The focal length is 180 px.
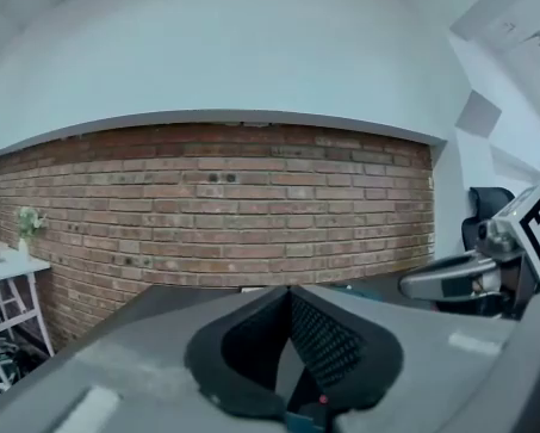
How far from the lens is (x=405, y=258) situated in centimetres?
75.3

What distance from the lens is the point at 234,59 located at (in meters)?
0.536

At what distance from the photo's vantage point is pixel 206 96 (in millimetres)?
540

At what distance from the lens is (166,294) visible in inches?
23.82

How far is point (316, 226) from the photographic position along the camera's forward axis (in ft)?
2.353

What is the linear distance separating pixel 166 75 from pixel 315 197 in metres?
0.779

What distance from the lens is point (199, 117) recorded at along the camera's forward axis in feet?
1.937

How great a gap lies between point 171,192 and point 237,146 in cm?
32.9

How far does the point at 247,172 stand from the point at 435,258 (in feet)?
3.514

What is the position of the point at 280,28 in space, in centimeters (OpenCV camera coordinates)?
(3.2, -81.6, 53.4)

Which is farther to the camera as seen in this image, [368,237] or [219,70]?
[368,237]

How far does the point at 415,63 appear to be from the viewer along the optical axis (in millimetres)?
567

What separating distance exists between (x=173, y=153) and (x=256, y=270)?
0.582 m

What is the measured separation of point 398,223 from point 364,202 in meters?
0.224

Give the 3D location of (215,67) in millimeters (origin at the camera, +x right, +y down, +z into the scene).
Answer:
(-220, -558, 534)

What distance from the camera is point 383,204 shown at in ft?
2.405

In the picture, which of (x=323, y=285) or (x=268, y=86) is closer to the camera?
(x=268, y=86)

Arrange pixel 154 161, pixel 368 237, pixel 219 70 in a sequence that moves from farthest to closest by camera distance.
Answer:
pixel 368 237
pixel 154 161
pixel 219 70

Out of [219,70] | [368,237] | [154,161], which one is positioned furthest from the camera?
[368,237]

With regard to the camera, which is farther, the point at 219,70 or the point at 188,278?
the point at 188,278

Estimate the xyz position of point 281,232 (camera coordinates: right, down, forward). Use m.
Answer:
(0.047, 0.062, 0.708)

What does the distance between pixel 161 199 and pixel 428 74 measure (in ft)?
4.804

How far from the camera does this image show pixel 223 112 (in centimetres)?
56.7
